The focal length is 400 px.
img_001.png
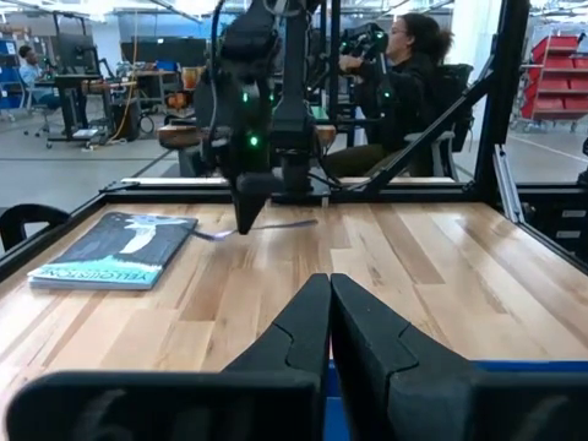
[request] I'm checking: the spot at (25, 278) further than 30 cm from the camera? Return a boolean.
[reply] True
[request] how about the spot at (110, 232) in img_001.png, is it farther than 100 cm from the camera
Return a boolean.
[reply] False
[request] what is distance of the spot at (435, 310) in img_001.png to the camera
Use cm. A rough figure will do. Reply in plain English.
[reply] The camera depth at the spot at (435, 310) in img_001.png is 43 cm.
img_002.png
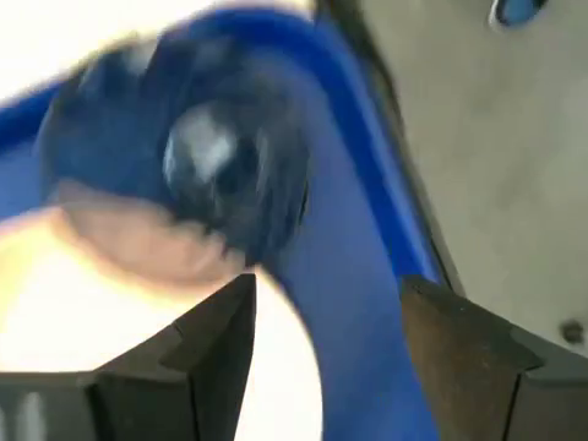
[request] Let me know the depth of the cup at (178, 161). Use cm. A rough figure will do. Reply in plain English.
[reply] The distance from the camera to the cup at (178, 161) is 23 cm.
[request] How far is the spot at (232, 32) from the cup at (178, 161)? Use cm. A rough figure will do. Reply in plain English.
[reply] As the crow flies, the spot at (232, 32) to the cup at (178, 161) is 8 cm.
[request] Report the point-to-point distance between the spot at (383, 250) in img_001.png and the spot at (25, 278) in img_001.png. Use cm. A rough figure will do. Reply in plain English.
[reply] The direct distance between the spot at (383, 250) in img_001.png and the spot at (25, 278) in img_001.png works out to 47 cm.
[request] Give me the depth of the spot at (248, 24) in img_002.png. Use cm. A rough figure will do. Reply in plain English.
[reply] Along the camera's viewing axis, the spot at (248, 24) in img_002.png is 23 cm out.
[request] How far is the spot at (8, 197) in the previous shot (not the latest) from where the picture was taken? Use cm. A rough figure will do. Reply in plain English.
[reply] From where the picture was taken, the spot at (8, 197) in the previous shot (not the latest) is about 345 cm away.
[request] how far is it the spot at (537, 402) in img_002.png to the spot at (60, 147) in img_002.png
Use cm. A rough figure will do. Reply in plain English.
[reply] Straight-line distance, the spot at (537, 402) in img_002.png to the spot at (60, 147) in img_002.png: 24 cm.
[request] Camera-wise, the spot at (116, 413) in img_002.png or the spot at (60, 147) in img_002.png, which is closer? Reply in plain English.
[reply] Looking at the spot at (116, 413) in img_002.png and the spot at (60, 147) in img_002.png, what sits nearer the lens is the spot at (116, 413) in img_002.png.
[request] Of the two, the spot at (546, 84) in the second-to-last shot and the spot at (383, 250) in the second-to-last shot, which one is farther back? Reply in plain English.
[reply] Of the pair the spot at (546, 84) in the second-to-last shot and the spot at (383, 250) in the second-to-last shot, the one farther out is the spot at (546, 84) in the second-to-last shot.
